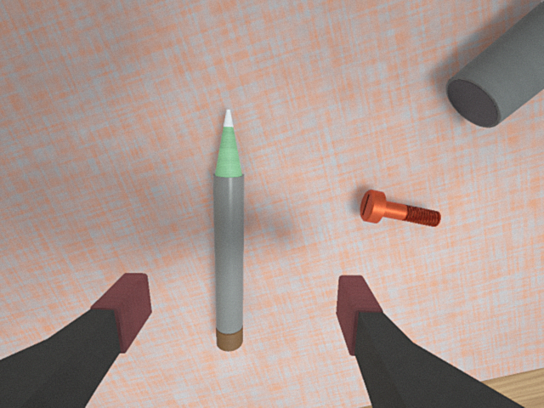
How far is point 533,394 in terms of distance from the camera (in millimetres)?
173

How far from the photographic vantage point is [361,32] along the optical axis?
4.70 inches

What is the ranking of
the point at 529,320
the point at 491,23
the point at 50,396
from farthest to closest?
the point at 529,320
the point at 491,23
the point at 50,396

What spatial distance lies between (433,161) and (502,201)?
0.136ft

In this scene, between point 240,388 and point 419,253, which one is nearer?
point 419,253

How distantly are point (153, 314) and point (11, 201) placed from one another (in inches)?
3.53

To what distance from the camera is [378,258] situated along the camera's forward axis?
0.147 meters

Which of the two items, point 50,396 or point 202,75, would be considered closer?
point 50,396

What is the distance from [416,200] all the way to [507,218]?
4.7 centimetres

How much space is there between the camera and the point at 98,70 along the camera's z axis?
124 mm

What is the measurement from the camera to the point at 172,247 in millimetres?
146

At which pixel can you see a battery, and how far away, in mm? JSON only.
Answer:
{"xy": [501, 74], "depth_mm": 101}

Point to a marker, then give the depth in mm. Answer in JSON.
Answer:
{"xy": [229, 240], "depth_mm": 130}

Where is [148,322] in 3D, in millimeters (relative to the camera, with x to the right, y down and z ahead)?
(-69, 66, 159)

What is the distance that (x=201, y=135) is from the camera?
0.131 m

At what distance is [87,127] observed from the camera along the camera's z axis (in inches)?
5.13

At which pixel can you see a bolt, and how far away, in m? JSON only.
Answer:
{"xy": [381, 207], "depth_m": 0.124}

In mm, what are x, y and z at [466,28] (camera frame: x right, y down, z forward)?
(81, -73, 119)

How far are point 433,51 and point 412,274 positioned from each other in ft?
0.347

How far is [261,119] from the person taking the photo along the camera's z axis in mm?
129
